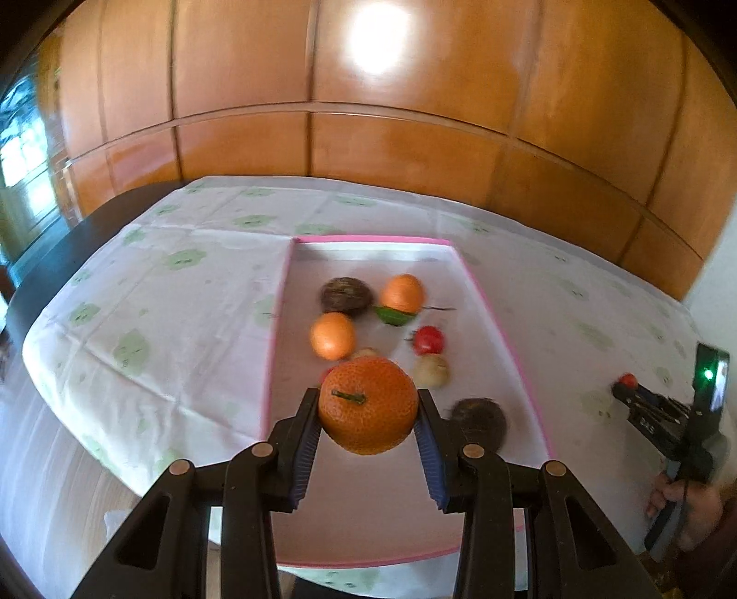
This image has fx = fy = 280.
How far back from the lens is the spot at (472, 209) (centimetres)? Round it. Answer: Somewhere near 49 centimetres.
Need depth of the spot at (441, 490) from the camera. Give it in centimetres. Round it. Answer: Estimated at 6 centimetres.
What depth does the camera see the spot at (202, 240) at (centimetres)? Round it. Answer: Close to 34 centimetres.
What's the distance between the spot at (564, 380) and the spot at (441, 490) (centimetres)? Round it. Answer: It's about 25 centimetres.
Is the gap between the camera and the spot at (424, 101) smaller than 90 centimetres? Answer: Yes.
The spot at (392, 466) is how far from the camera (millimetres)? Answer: Depth: 172 millimetres.
